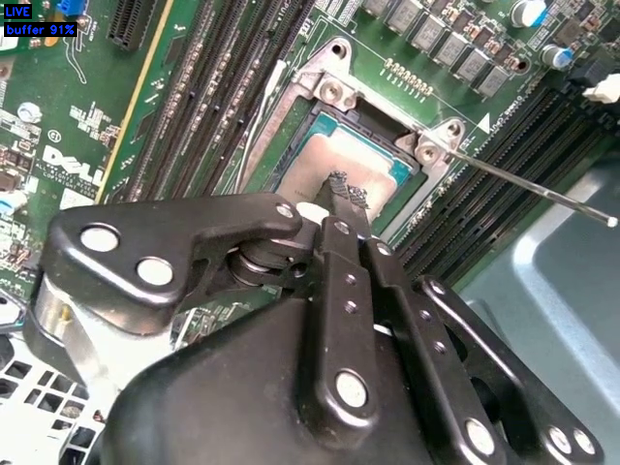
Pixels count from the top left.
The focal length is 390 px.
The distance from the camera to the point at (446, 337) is 9 cm.
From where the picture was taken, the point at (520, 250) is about 18 cm away.
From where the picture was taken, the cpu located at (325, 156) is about 15 cm away.
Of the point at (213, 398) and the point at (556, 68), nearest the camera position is the point at (213, 398).
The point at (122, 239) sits 7 cm from the camera.
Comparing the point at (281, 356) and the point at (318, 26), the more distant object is the point at (318, 26).
